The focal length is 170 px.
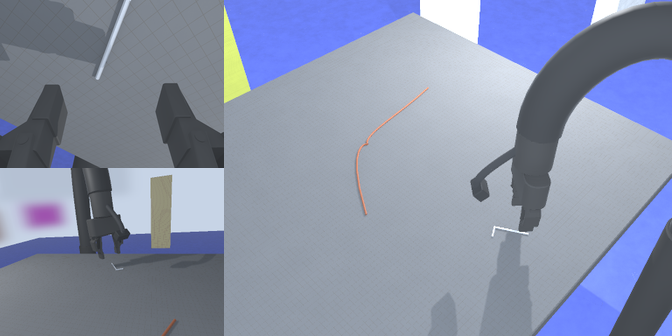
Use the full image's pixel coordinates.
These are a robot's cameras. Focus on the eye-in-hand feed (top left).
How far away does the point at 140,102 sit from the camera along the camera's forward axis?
16.2 centimetres

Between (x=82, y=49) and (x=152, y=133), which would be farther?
(x=152, y=133)

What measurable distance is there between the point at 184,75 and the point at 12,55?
0.455 feet

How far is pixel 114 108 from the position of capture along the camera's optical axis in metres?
0.17

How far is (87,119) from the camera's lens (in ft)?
0.60

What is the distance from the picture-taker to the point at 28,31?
0.12m

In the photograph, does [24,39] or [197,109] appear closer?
[24,39]

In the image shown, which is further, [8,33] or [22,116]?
[22,116]

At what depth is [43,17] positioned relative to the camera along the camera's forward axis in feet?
0.37

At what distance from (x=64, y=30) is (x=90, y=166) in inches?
12.04

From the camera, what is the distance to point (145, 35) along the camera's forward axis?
11.7cm

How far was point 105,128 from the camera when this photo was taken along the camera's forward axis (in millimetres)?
193

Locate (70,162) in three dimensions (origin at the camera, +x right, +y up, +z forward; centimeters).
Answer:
(-42.7, -79.9, 172.2)

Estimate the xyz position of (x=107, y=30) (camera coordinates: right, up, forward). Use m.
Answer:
(-0.003, 0.036, 0.116)

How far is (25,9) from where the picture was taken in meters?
0.11

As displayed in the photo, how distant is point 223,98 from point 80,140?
0.542 ft

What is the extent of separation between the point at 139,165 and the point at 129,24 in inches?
8.55

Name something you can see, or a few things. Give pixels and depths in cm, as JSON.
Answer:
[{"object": "hex key", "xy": [113, 37], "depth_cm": 11.5}]
